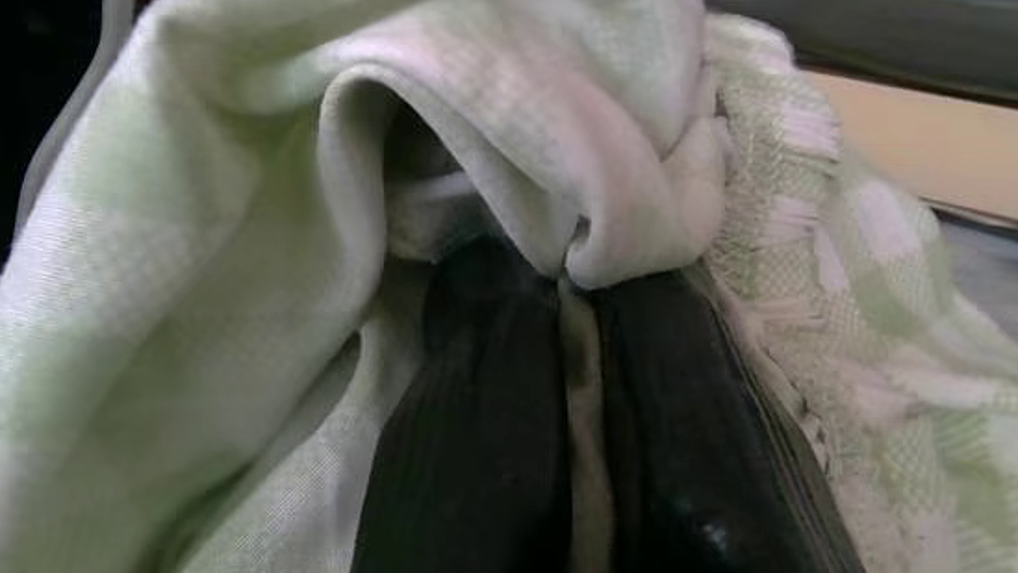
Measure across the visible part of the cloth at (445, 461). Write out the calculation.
Physical span ≈ 1.7 cm
Endpoints: (377, 445), (570, 492)
Span in the image = √((570 - 377)² + (492 - 445)²) = 199 px
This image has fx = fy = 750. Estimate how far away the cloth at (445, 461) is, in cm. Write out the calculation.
Distance = focal length × physical span / span in the image = 750 × 1.7 / 199 = 6.4 cm
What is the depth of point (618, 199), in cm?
6.8
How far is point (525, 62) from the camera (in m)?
0.067
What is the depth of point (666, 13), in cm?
7.6
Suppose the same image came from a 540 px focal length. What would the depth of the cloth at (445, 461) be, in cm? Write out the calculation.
Distance = focal length × physical span / span in the image = 540 × 1.7 / 199 = 4.6 cm
